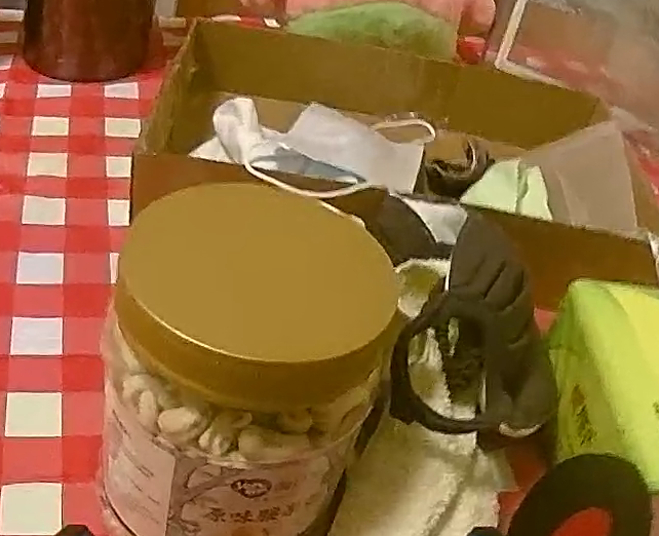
### What's the camera's distance to the spot at pixel x=112, y=452? Use inches. Use a full sentence.
From the viewpoint of this photo, the spot at pixel x=112, y=452 is 10.6 inches away.

### how far the spot at pixel x=450, y=223 from the spot at pixel x=210, y=189
Use inches. Reply in plain English.
Straight-line distance, the spot at pixel x=450, y=223 to the spot at pixel x=210, y=189: 6.5 inches.

### Say how far the spot at pixel x=646, y=508 is from the spot at pixel x=459, y=149. Use inches. Use a full sentence.
The straight-line distance between the spot at pixel x=646, y=508 and the spot at pixel x=459, y=149 is 15.3 inches.

### Order the spot at pixel x=646, y=508 and the spot at pixel x=658, y=178 by distance to the camera: which is closest? Use a full sentence.
Of the spot at pixel x=646, y=508 and the spot at pixel x=658, y=178, the camera is closer to the spot at pixel x=646, y=508.

